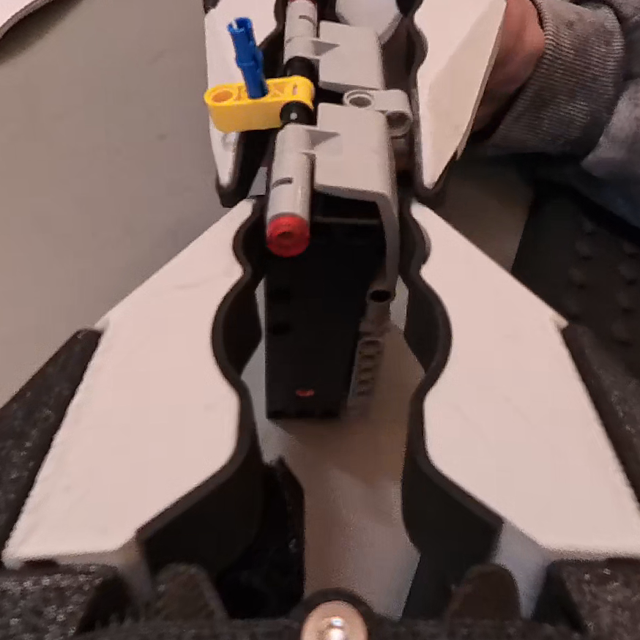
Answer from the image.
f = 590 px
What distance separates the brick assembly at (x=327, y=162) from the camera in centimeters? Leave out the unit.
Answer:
11.3
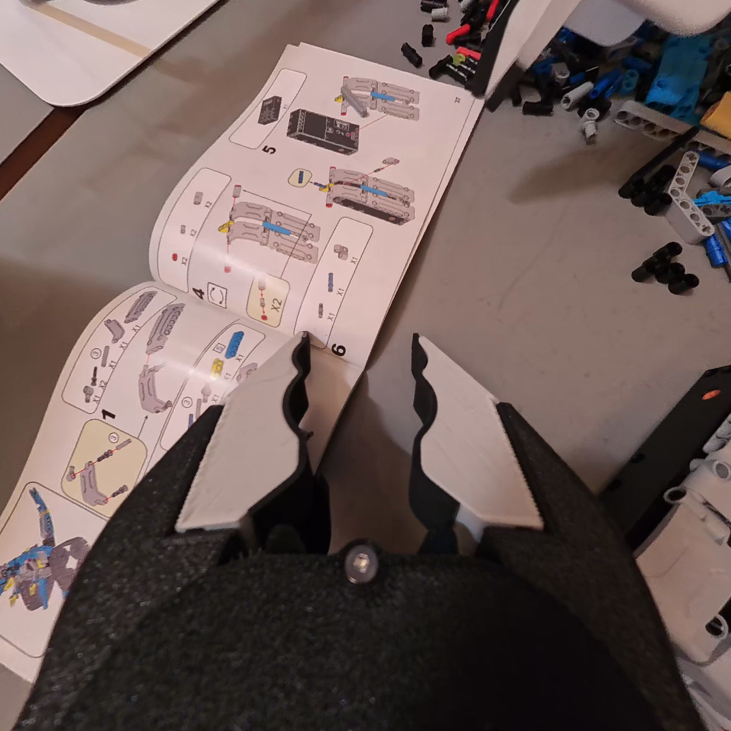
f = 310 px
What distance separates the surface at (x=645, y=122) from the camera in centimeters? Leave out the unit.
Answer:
17.1
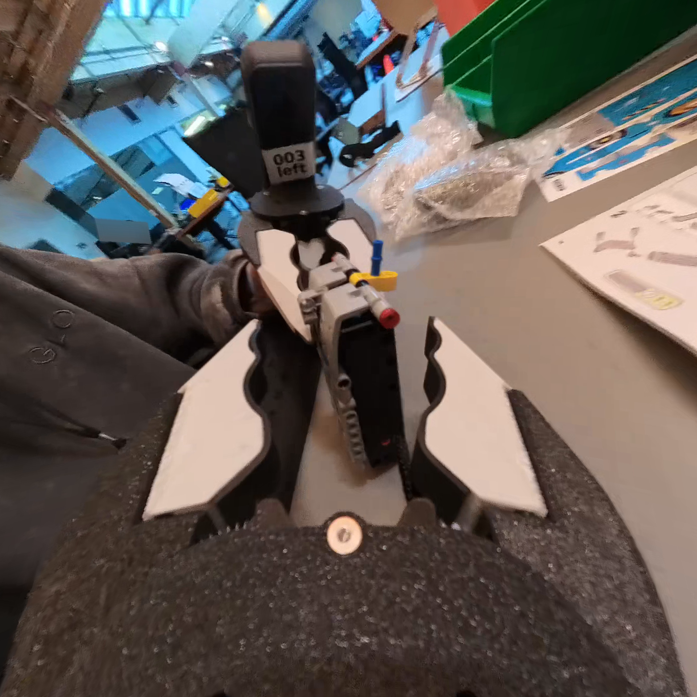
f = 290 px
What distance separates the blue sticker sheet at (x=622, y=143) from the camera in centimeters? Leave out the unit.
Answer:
24.9
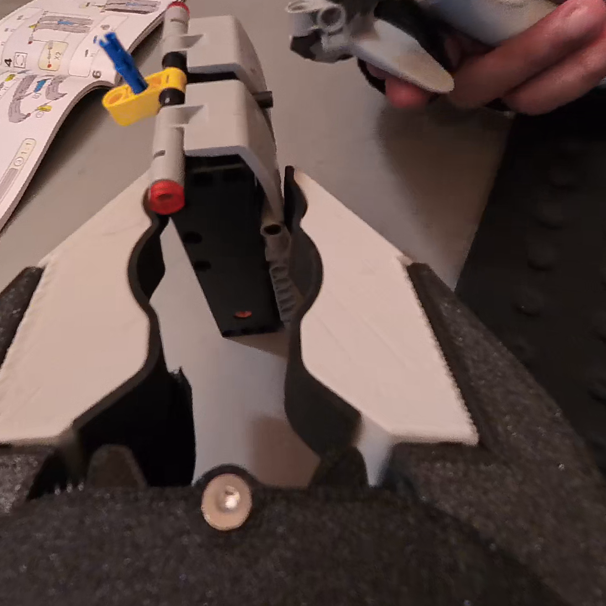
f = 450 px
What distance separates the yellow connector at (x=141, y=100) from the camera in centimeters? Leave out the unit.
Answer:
10.6
